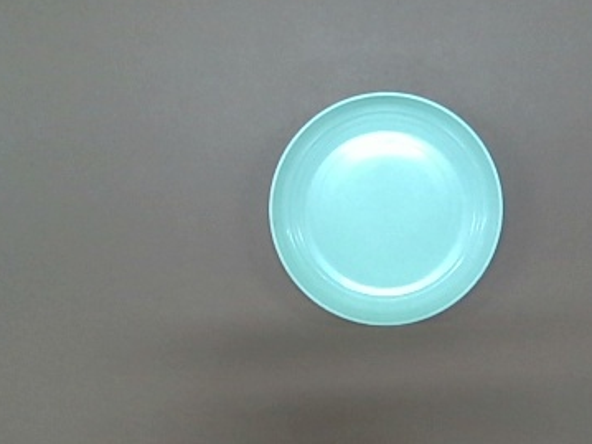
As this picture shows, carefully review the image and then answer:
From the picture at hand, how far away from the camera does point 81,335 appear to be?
0.601m

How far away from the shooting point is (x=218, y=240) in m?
0.582

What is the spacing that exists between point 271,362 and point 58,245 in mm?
219

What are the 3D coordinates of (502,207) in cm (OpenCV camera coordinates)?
(17.3, -1.2, 52.5)

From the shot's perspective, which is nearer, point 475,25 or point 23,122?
point 475,25

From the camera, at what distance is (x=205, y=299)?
587 mm

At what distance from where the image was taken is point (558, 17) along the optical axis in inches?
21.26

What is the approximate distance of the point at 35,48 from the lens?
58.8 centimetres

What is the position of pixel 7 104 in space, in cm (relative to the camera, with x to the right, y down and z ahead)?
(-25.2, -10.2, 59.4)

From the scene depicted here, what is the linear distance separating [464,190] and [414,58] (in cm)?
12.2

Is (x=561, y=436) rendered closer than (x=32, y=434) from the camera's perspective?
Yes

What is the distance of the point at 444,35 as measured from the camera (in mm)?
551

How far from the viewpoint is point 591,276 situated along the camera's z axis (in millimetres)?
550

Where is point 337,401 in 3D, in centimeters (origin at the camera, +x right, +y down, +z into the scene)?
(3.9, 16.6, 58.0)

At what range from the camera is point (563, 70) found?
54.2cm

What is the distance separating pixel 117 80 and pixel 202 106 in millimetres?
77

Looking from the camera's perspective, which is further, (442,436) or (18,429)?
(18,429)

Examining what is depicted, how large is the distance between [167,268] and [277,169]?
0.139m

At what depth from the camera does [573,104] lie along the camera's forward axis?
54.3 centimetres

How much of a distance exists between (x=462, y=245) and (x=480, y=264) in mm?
26

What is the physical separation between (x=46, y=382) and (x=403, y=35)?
45.1cm
